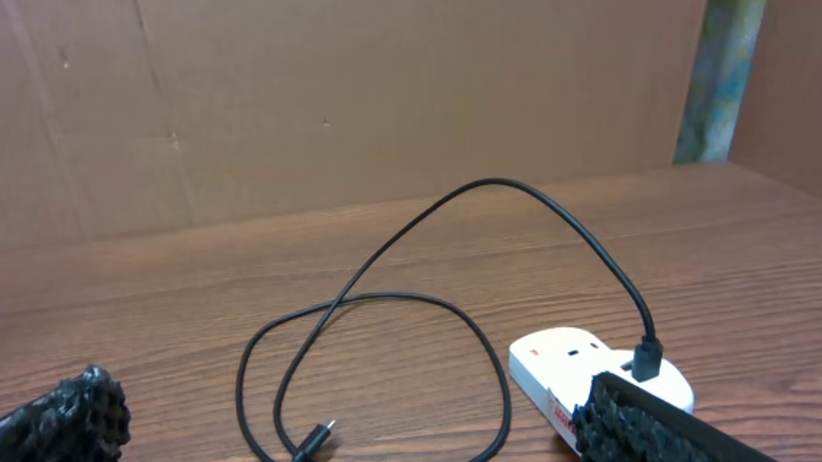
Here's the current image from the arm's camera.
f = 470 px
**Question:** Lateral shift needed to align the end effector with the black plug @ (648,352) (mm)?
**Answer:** right by 145

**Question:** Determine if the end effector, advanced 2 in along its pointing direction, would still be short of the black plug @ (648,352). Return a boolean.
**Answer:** true

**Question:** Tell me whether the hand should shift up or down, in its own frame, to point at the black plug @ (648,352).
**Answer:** down

